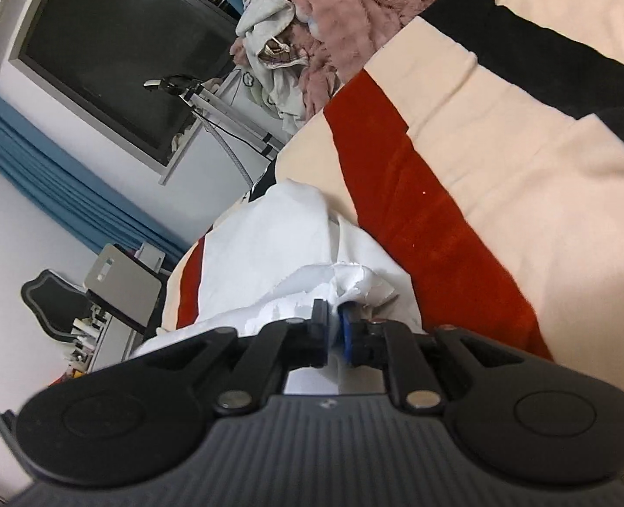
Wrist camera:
[request] quick q: the spot at 166,172 farther from cam than the spot at 423,73? Reply YES or NO.
[reply] YES.
[request] How far off is the spot at 81,245 from whoever took this picture? A rough figure will do.
[reply] 76in.
[request] Can you estimate how far the spot at 422,233 is from the spot at 96,204? A rough figure will do.
[reply] 88in.
[request] How far off is the spot at 422,233 from whoever took this picture? A rough figure will do.
[reply] 9in.
[request] What depth does the camera see the spot at 586,89 at? A rough figure will do.
[reply] 6in.
